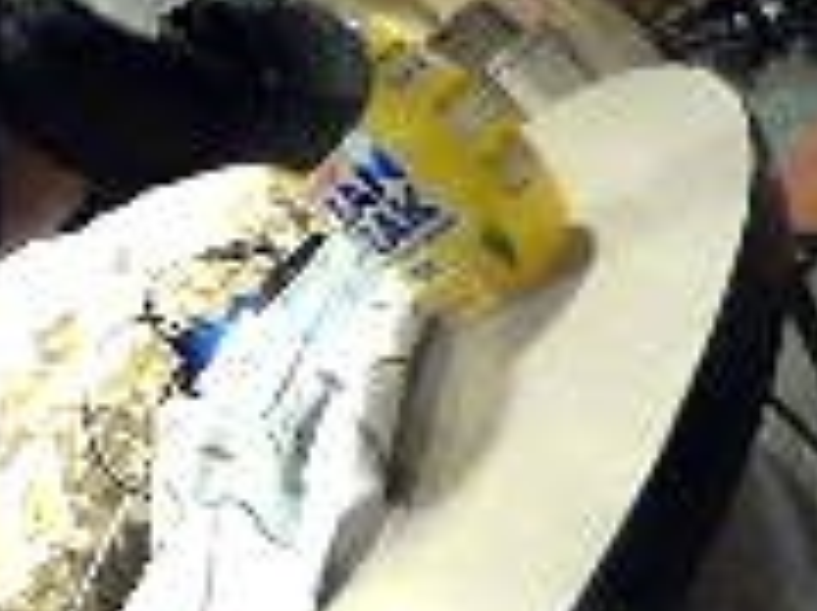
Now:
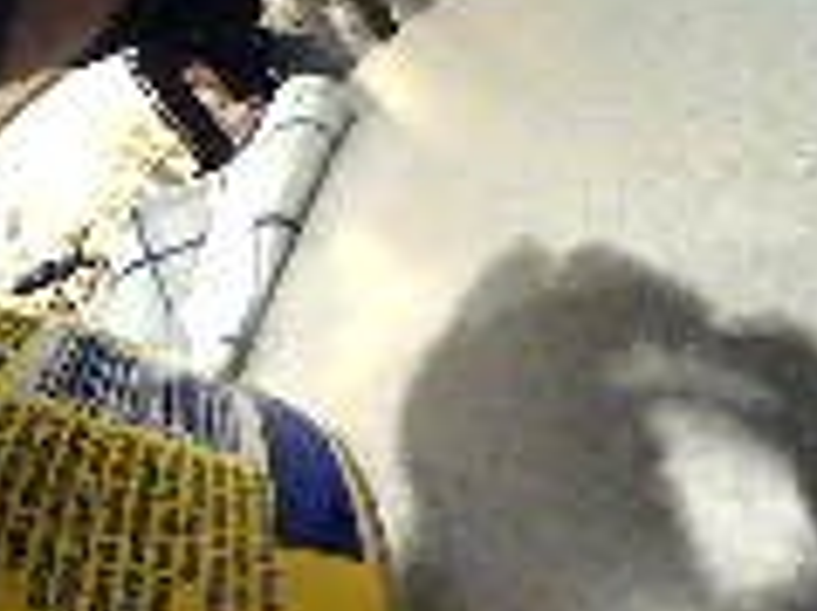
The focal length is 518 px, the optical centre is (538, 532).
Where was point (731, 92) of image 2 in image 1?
[668, 119]
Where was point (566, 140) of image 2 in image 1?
[616, 144]
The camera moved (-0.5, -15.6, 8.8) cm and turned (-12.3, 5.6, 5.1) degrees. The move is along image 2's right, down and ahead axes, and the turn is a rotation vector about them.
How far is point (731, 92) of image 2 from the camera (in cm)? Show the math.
Match in image 1: (668, 119)
Lens distortion: too large to triangulate
Depth ≈ 5.6 cm
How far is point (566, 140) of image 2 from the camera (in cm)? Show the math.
Match in image 1: (616, 144)
Lens distortion: too large to triangulate
Depth ≈ 7.6 cm
